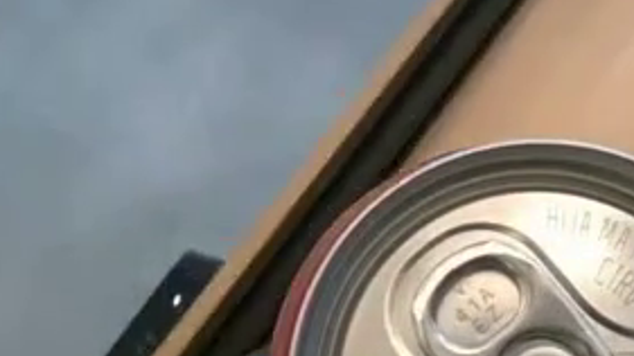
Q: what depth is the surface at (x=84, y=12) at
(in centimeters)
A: approximately 138.7cm
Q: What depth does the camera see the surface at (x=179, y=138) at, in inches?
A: approximately 48.6in
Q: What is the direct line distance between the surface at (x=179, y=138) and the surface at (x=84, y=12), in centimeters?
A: approximately 32.8cm
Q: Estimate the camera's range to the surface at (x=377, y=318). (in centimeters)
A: approximately 8.6cm
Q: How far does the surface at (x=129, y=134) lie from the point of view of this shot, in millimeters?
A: approximately 1257mm
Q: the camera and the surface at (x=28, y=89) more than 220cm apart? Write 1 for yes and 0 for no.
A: 0
